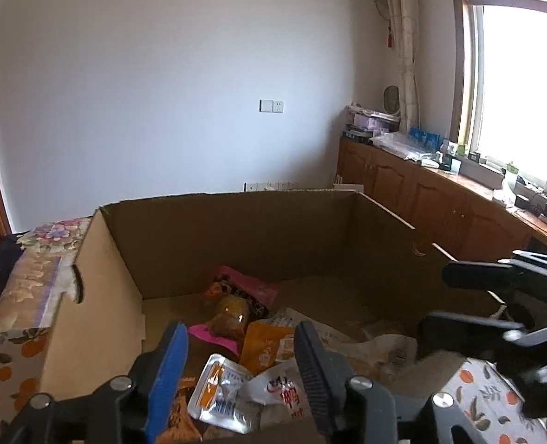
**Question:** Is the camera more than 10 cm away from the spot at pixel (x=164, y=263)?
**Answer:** Yes.

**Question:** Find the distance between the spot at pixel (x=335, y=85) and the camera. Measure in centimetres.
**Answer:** About 197 cm.

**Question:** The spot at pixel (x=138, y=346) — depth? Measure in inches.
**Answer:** About 9 in.

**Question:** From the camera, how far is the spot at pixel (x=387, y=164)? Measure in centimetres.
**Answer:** About 174 cm.

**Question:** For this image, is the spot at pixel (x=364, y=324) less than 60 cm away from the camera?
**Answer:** Yes.

